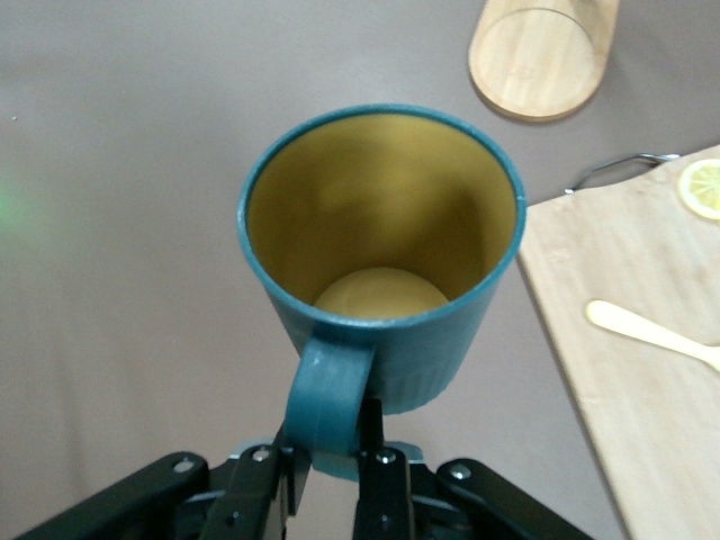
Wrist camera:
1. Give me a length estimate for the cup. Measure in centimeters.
11.1
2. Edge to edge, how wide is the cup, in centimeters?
7.1
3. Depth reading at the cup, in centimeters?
18.5
